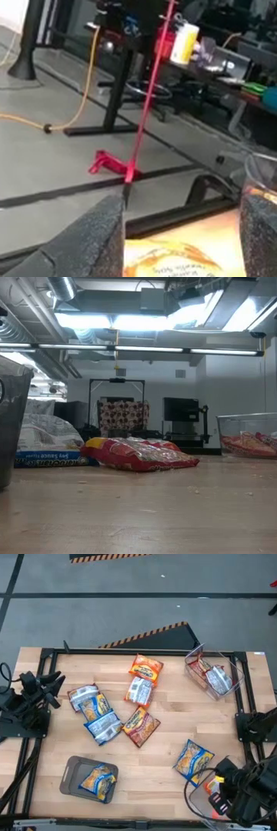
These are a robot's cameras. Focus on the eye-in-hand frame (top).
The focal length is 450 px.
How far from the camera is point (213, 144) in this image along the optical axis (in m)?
3.49

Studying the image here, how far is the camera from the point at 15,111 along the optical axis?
3004 millimetres

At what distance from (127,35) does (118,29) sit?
63mm

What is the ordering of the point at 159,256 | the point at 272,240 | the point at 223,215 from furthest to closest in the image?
the point at 223,215
the point at 159,256
the point at 272,240

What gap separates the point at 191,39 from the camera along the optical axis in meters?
2.31

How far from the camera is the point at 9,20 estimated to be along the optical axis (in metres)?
4.28

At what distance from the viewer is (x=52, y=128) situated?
2.93 metres

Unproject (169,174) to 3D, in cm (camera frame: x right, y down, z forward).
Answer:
(18.9, 22.2, 278.7)

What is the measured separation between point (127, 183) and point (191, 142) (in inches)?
41.81

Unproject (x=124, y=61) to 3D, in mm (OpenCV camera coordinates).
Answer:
(-90, -497, 2918)

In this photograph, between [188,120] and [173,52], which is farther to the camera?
[188,120]

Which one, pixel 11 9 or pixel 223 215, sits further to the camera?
pixel 11 9

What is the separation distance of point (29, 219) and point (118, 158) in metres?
0.92

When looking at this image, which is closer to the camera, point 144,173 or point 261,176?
point 261,176

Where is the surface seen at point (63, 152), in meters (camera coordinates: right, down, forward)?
(-0.445, 0.082, 2.675)

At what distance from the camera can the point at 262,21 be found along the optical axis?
11.362 feet

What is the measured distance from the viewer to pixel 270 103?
1971mm

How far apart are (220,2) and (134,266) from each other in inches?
132.63

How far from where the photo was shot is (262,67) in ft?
7.53

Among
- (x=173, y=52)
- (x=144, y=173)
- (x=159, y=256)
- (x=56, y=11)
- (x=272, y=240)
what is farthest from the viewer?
(x=56, y=11)

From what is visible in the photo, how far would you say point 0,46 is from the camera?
14.073ft

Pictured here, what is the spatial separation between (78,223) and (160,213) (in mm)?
566

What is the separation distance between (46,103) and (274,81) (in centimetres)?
170.7
